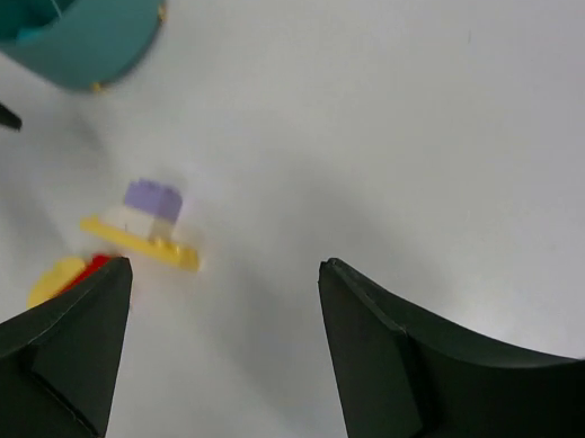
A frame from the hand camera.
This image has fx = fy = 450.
Sweeping left in the camera image, does the gripper travel away from or toward the long yellow lego seen at (x=165, y=250)?
A) away from
B) toward
B
From the middle of the image, which direction, right or left, should a sideways sweep go so that it reaches the border having never met the teal bowl seen at (x=97, y=36)?
A) right
B) left
A
